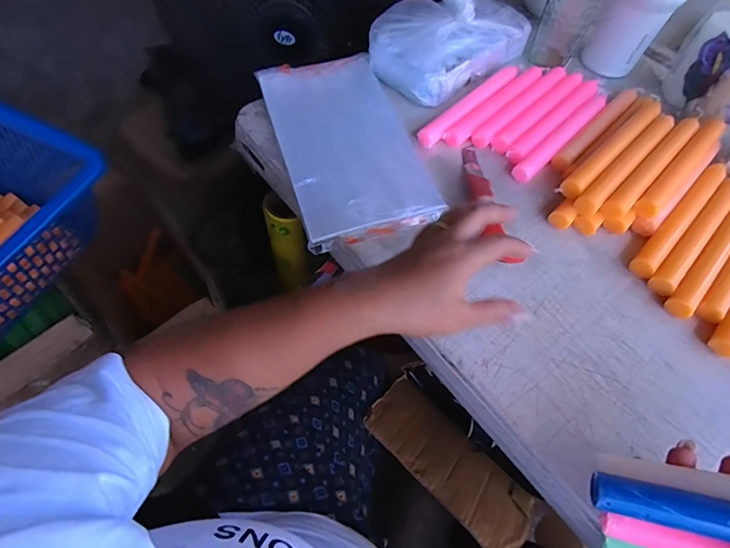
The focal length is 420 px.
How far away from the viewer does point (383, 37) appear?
1.763 feet

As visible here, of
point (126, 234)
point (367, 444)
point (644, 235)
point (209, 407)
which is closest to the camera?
point (209, 407)

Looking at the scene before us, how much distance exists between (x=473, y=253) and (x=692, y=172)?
0.361 meters

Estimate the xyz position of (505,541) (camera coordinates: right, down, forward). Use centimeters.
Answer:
(16.6, 31.7, 49.4)

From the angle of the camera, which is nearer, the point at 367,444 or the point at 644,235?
the point at 644,235

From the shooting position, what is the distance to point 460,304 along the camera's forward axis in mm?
295

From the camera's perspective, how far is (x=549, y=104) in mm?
551

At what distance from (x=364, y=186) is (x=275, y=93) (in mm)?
190

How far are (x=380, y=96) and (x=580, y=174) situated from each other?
0.267 m

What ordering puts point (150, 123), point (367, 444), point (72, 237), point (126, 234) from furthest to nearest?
1. point (150, 123)
2. point (126, 234)
3. point (72, 237)
4. point (367, 444)

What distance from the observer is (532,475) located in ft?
1.155

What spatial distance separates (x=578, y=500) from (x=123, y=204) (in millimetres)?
1077

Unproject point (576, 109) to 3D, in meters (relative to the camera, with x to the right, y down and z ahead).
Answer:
(0.278, -0.216, 0.548)

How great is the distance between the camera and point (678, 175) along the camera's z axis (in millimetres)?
468

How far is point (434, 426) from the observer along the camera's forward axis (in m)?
0.595

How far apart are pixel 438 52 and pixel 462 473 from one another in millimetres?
541

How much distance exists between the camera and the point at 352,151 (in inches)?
19.54

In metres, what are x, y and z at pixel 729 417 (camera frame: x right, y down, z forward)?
(0.318, 0.125, 0.364)

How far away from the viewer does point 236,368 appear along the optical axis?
0.992 ft

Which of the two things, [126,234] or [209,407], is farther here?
[126,234]

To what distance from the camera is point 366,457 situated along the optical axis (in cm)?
51.9

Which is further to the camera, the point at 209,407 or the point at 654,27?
the point at 654,27

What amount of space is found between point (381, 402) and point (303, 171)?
32.3 centimetres
